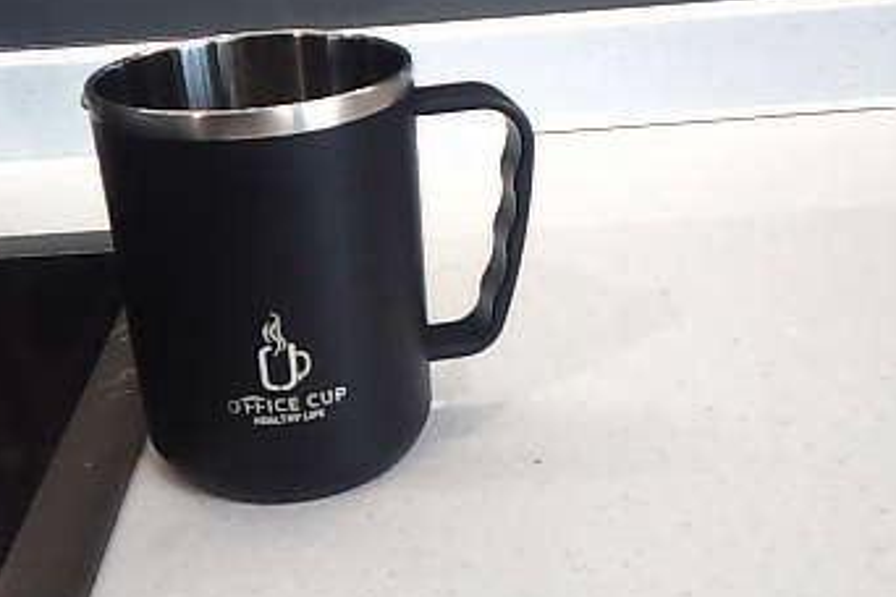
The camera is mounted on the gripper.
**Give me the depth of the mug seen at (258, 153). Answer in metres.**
About 0.275 m.

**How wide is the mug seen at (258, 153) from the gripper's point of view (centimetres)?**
About 11.3 cm.

